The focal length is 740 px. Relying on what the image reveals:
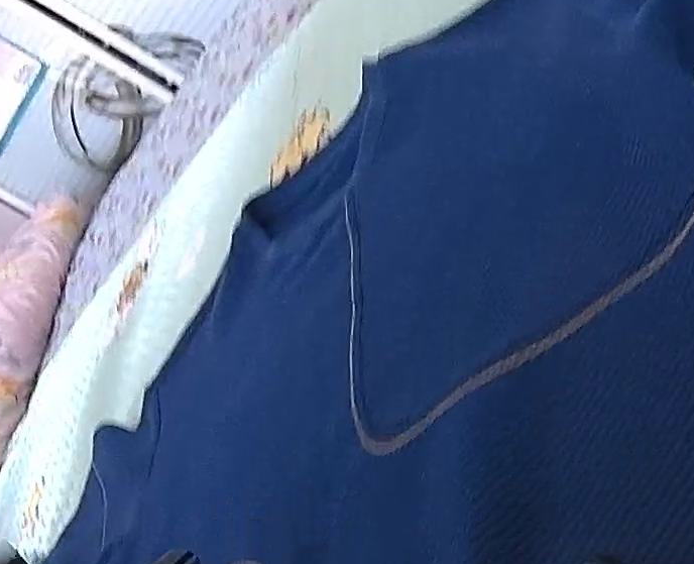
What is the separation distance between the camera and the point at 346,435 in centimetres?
29.1

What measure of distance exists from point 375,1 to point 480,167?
37.0 cm

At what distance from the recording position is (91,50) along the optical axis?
7.846 ft

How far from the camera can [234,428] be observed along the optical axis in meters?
0.38

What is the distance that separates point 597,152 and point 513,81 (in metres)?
0.08

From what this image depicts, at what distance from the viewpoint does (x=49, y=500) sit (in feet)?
2.42

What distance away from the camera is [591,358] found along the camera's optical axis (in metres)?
0.20

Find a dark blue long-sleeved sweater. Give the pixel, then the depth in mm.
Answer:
[547, 336], 223 mm

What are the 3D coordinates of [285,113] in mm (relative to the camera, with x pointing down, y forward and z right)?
(-149, 651, -54)

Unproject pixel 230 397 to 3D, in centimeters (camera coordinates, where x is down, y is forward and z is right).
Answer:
(6.1, 40.3, -6.4)

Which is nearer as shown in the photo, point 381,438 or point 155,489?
point 381,438

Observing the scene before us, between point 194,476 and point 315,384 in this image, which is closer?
point 315,384

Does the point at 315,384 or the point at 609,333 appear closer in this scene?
the point at 609,333

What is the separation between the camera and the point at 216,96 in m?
1.12

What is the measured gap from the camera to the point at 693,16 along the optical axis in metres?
0.23

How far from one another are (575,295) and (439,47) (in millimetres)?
220

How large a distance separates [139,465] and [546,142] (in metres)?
0.34

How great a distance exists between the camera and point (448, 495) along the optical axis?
22.2cm
